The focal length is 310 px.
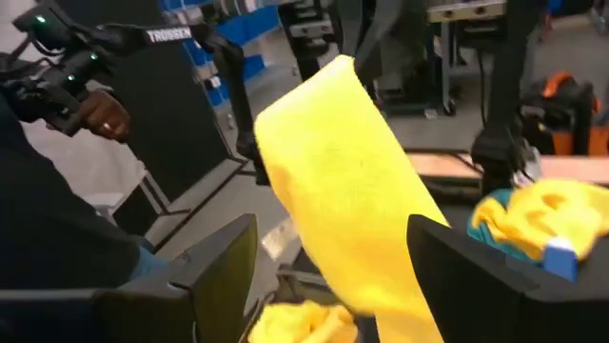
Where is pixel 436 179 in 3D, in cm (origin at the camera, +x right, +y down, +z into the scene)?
(31.3, 1.4, 73.9)

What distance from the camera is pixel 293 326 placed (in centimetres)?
41.3

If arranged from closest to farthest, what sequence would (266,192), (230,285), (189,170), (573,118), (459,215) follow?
(230,285) < (459,215) < (573,118) < (266,192) < (189,170)

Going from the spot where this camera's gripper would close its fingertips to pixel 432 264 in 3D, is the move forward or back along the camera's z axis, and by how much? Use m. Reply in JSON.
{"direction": "back", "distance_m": 0.021}

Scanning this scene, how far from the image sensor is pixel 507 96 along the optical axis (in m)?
0.532

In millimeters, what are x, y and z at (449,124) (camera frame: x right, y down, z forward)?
(1158, -399, 2475)

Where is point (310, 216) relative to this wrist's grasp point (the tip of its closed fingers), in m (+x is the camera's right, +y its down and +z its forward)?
(-0.008, 0.008, 0.082)

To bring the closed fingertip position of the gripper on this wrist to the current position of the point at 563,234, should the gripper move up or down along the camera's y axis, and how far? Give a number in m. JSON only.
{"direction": "down", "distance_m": 0.080}

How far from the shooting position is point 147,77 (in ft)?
8.035

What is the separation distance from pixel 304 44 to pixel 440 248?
0.264m

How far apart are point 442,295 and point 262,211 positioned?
2.216 metres

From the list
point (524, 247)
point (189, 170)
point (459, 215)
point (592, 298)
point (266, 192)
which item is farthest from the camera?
point (189, 170)

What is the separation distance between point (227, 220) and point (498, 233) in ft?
6.518

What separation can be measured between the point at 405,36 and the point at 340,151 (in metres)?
0.118

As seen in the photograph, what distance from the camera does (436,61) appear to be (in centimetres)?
250.9

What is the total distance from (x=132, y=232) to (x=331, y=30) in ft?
8.215

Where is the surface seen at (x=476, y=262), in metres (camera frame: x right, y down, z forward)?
(0.039, 0.020, 0.071)

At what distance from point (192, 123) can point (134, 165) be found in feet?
2.443

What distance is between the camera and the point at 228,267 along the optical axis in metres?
0.076

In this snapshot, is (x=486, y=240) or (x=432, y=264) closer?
(x=432, y=264)

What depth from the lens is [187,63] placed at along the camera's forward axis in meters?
2.815

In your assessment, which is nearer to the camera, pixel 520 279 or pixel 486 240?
pixel 520 279

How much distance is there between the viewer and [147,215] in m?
2.449

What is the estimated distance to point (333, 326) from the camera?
16.38 inches

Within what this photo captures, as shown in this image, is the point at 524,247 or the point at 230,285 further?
the point at 524,247

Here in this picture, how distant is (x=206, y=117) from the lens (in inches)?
118.33

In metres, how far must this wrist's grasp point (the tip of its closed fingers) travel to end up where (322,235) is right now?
0.085
